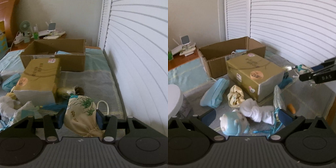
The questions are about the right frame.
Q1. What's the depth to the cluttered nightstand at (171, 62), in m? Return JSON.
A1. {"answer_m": 0.516}

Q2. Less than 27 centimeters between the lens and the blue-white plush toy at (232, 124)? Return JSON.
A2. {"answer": true}

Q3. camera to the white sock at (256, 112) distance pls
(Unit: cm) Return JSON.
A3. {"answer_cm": 16.3}

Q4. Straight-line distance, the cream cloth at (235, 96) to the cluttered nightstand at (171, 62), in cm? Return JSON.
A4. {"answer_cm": 66.6}

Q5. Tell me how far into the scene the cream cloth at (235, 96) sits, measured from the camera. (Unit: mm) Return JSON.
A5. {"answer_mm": 210}

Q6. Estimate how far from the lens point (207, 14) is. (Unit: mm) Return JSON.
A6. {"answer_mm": 681}

